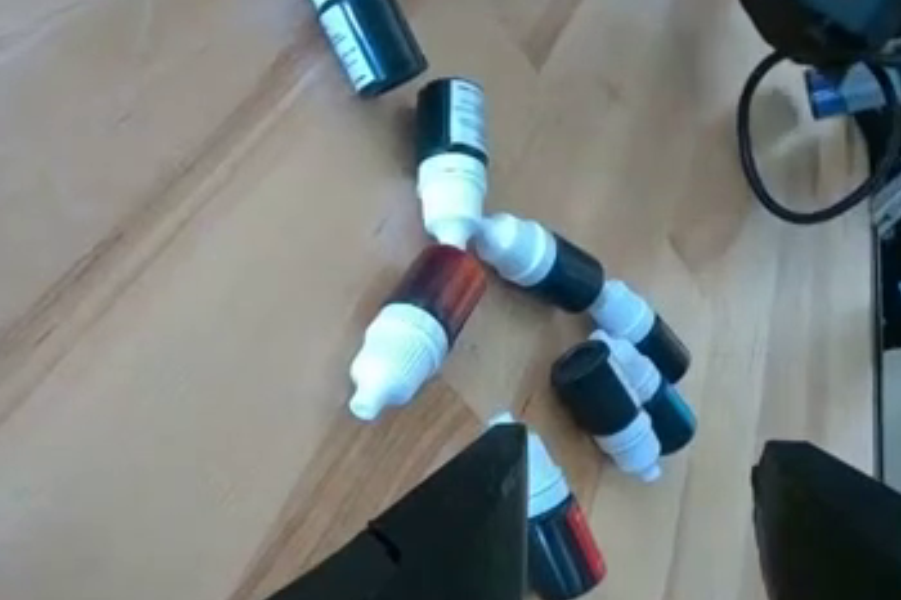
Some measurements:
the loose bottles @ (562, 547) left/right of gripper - left
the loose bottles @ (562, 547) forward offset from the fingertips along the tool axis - 7.4 cm
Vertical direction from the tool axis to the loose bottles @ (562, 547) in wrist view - down
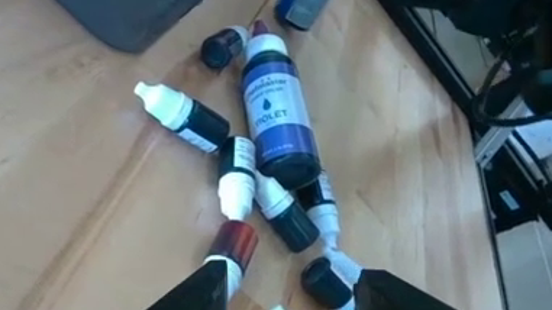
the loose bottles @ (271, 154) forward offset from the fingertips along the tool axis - 13.7 cm
